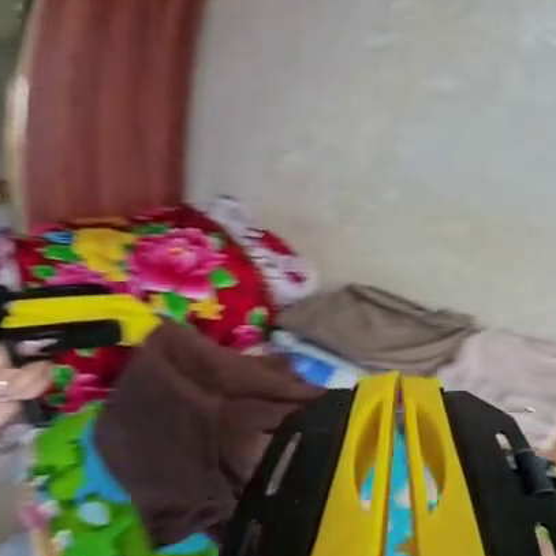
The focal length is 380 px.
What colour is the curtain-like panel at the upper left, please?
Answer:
It is a reddish-brown colour.
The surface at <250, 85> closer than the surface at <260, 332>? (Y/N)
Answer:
N
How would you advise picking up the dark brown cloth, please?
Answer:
Pinch a fold gently and lift slowly.
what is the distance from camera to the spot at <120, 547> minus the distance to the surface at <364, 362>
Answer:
-13.3 in
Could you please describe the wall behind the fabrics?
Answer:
It is a plain, pale wall with a slightly uneven, mottled look.
